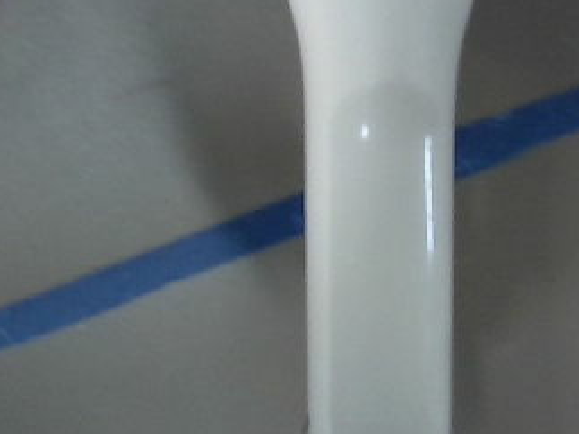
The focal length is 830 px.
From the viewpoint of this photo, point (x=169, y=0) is 166mm away.
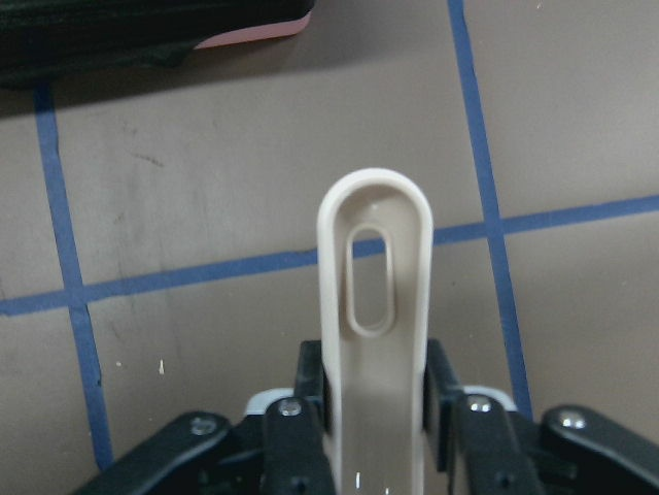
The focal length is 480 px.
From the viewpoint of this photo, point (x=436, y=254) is 277mm away.
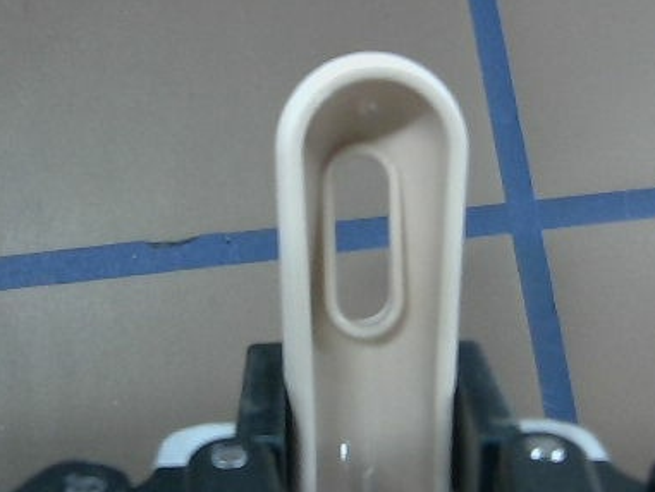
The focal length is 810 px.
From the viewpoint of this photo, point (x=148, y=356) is 238mm away.
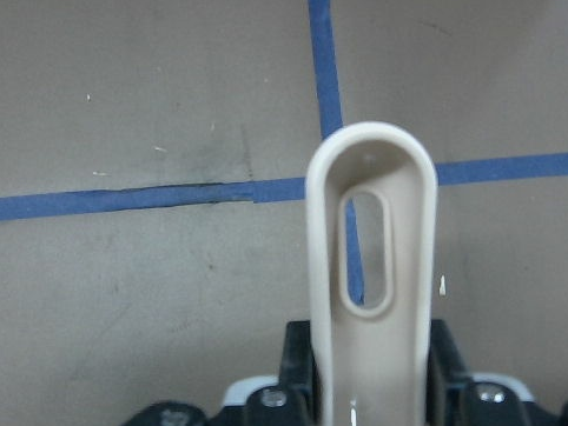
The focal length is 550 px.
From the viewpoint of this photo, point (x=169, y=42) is 256mm away.
